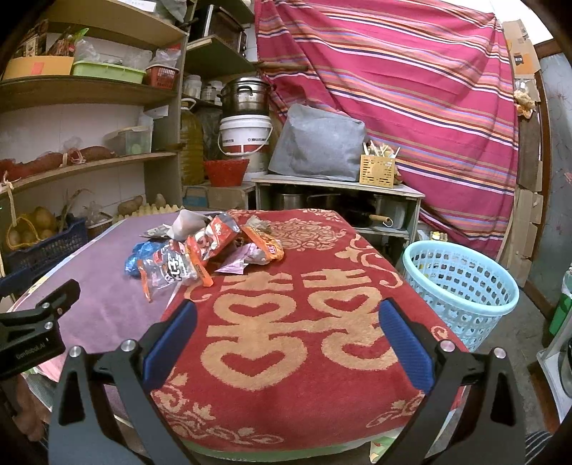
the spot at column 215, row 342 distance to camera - 19.6 cm
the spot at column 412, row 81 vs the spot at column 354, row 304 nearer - the spot at column 354, row 304
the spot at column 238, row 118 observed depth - 103.9 cm
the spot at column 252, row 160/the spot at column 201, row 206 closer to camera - the spot at column 201, row 206
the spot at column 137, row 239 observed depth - 44.6 cm
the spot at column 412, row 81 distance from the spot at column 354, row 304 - 135.0 cm
